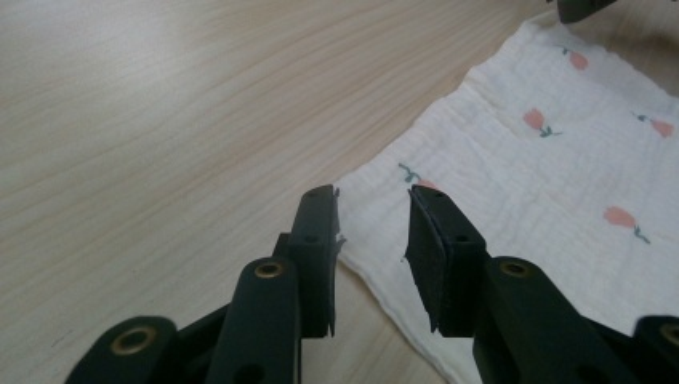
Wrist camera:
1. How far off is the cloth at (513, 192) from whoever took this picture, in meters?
Relative to the camera, the cloth at (513, 192) sits at a depth of 0.187 m.
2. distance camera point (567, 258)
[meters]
The distance between the lens and point (567, 258) is 0.172 m.
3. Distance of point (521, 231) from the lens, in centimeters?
From where the picture was taken, point (521, 231) is about 17.5 cm away.
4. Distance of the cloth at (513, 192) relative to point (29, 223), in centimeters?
A straight line from point (29, 223) to the cloth at (513, 192) would be 22.2 cm long.
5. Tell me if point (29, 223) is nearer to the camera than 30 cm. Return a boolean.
true
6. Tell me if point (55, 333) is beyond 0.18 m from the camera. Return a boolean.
false
